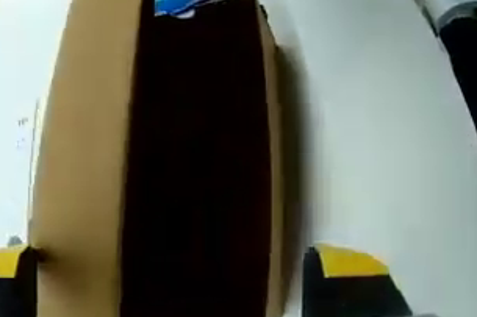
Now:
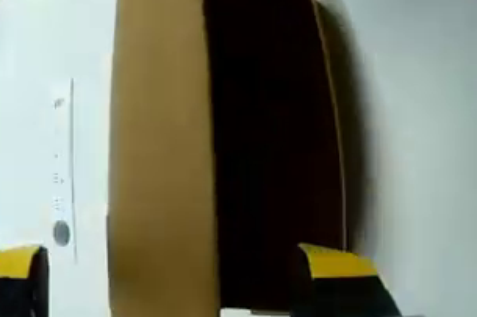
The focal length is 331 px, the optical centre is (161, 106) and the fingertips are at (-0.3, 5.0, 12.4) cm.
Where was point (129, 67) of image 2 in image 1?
[64, 87]
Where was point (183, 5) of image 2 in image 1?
[120, 34]
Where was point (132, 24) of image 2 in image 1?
[73, 48]
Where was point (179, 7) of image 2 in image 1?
[116, 35]
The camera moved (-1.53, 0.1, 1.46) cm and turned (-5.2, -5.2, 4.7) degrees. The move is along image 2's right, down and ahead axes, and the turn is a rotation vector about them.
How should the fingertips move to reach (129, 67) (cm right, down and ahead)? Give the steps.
Same point in image 1: (64, 87)
Lens distortion: too large to triangulate
Depth by eye: about 13.1 cm
Right of the camera = (x - centre x) * depth / focal length = (129 - 161) * 13.1 / 331 = -1.3 cm
Down from the camera = (y - centre y) * depth / focal length = (67 - 106) * 13.1 / 331 = -1.5 cm
Offset = (right, down, depth) - fingertips = (-1.3, -1.5, 13.1) - (-0.3, 5.0, 12.4) = (-1.0, -6.5, 0.7) cm
If I closed now, would that point be between the fingertips? no
